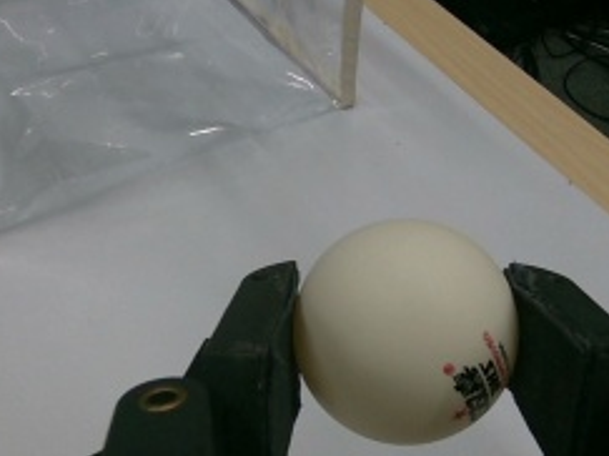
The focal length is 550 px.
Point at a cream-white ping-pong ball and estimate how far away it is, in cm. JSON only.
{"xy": [404, 321], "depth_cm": 7.8}
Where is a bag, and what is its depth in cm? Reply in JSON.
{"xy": [46, 83], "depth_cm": 33.5}
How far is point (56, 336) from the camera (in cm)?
24.6
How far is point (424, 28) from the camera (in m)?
0.480
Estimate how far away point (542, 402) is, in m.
0.082
